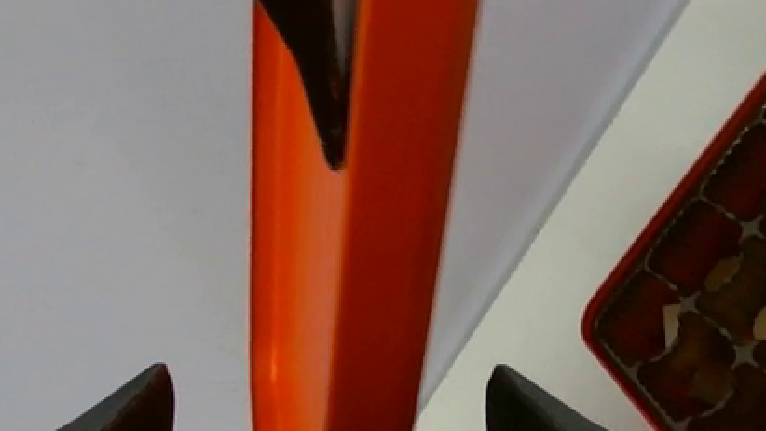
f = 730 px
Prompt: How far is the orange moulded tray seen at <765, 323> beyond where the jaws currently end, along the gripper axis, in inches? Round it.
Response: 4

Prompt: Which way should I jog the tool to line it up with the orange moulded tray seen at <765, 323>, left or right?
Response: right

